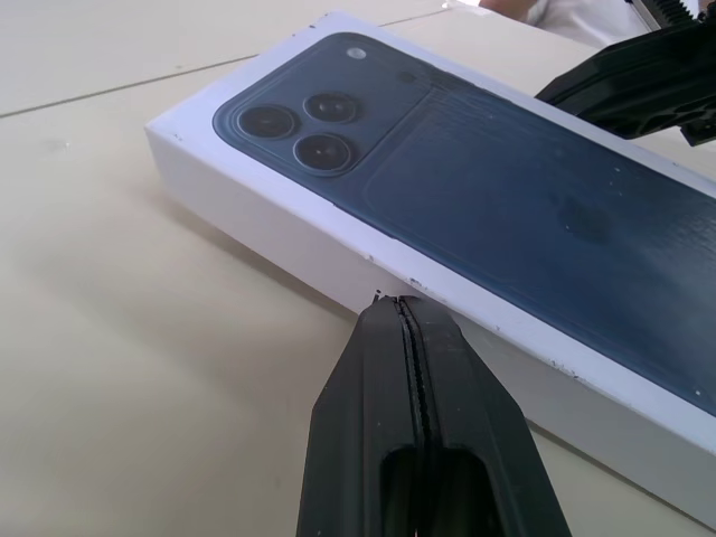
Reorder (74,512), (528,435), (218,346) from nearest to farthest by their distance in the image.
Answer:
(528,435) → (74,512) → (218,346)

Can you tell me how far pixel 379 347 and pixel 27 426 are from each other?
0.272 feet

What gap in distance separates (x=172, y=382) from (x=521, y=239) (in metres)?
0.09

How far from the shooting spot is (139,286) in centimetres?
12.6

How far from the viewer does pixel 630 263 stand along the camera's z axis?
110mm

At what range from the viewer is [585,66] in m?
0.16

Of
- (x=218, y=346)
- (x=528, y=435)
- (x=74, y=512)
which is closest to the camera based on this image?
(x=528, y=435)

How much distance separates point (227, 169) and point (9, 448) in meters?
0.08

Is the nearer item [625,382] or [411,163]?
[625,382]

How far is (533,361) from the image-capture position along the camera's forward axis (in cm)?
9.0

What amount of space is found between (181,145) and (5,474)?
0.08 m

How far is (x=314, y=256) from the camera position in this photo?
0.11 m

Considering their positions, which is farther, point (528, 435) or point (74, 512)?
point (74, 512)

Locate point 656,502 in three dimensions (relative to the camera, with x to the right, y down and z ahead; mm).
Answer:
(72, 57, 105)

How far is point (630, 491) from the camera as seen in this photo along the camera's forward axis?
10.6 cm

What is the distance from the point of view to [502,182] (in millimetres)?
121

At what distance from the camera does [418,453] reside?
0.186 feet

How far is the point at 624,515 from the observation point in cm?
10.2

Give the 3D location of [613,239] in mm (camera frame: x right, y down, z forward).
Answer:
(67, -8, 115)

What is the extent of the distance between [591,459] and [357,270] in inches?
2.99

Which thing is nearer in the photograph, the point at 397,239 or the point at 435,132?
the point at 397,239

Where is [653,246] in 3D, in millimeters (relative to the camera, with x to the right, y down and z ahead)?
(79, -6, 116)
